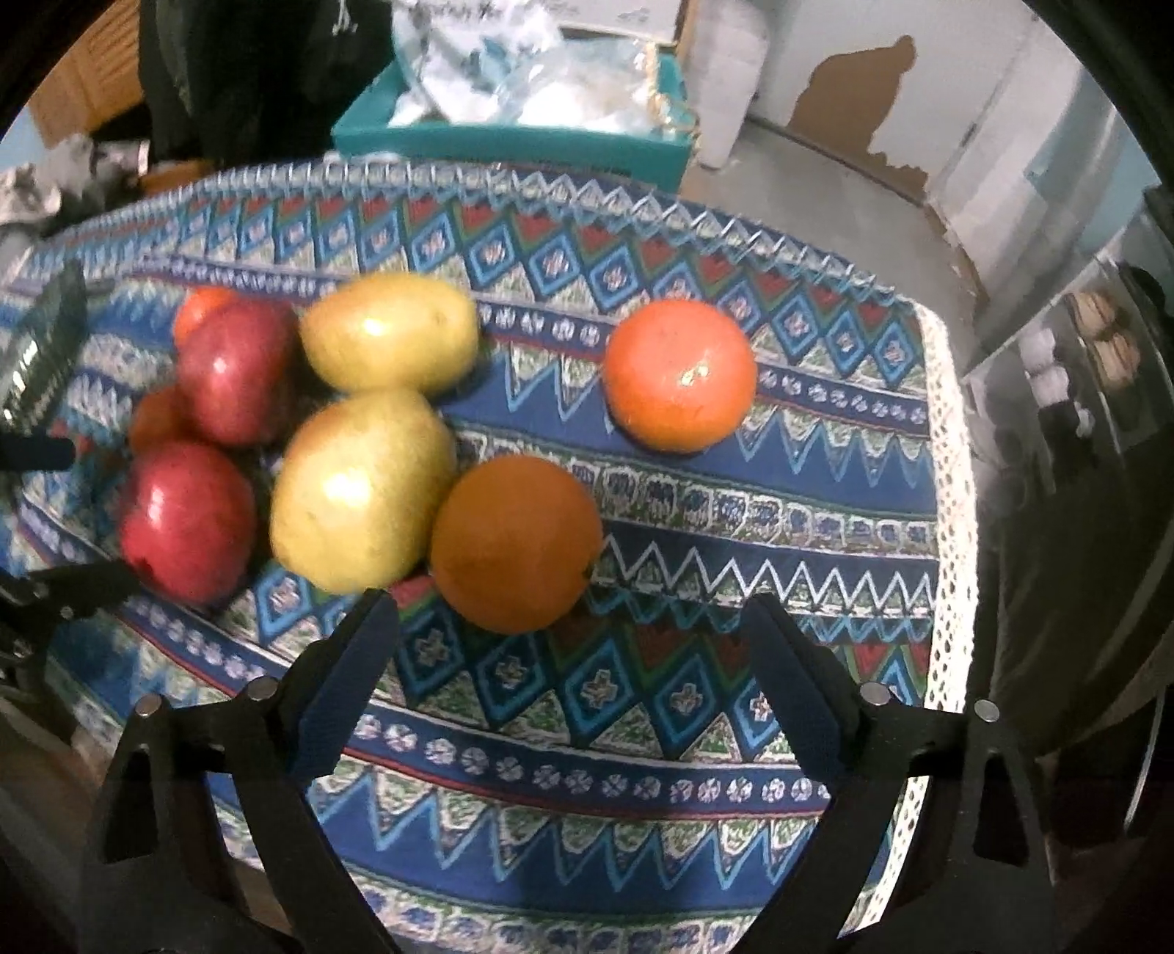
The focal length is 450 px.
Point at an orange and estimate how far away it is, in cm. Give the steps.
Position in the image: (515, 531)
Opposite edges: (465, 618), (565, 471)
Span in the image = √((565 - 465)² + (618 - 471)²) = 178 px
Real span ≈ 6.0 cm
Depth = focal length × real span / span in the image = 450 × 6.0 / 178 = 15.2 cm
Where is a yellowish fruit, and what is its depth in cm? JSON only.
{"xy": [368, 472], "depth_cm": 13.5}
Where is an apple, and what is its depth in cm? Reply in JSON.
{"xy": [238, 359], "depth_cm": 14.2}
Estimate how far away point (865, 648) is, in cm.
16.9
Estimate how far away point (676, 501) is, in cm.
20.1
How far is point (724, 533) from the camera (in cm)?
19.5
